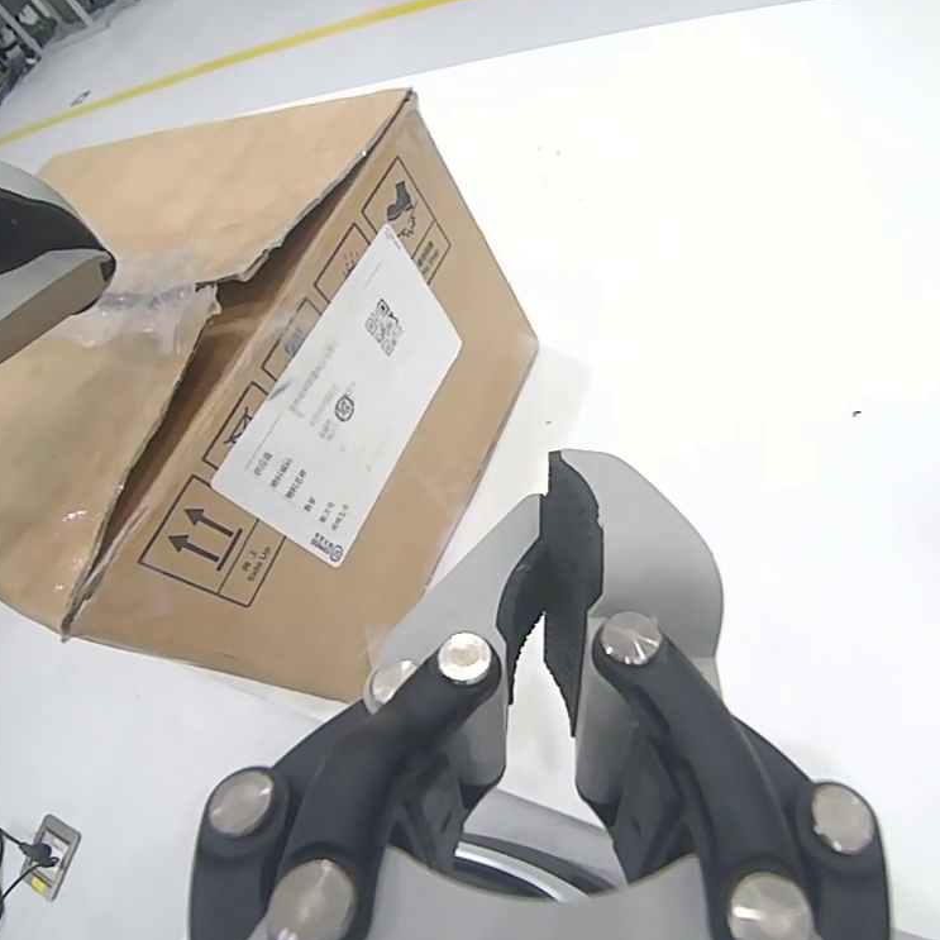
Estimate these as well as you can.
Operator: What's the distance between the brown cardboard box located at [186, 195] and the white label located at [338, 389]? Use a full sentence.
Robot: From the brown cardboard box located at [186, 195] to the white label located at [338, 389] it is 0.125 meters.
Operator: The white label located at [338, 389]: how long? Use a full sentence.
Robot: The actual length of the white label located at [338, 389] is close to 0.125 meters.
